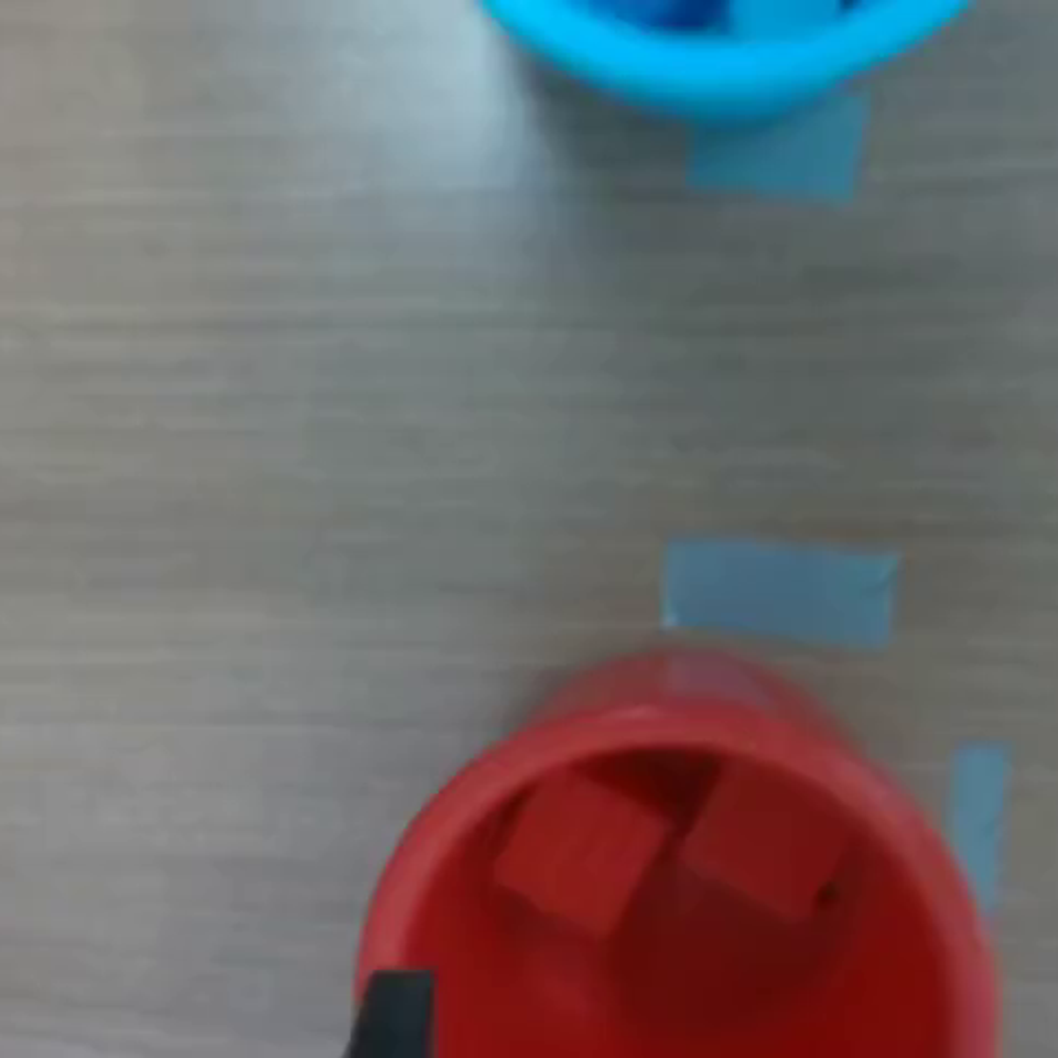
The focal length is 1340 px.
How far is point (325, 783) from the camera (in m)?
0.282
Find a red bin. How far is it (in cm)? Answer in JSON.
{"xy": [673, 869], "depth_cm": 27.0}
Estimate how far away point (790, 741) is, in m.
0.191
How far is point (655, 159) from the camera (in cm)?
25.4
